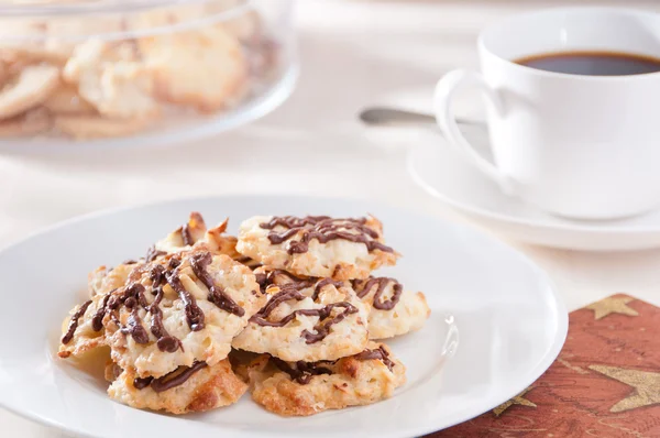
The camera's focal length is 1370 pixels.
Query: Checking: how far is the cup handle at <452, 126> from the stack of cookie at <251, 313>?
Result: 18.8cm
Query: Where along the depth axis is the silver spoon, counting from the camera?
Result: 71.4cm
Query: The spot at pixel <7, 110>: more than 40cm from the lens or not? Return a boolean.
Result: true
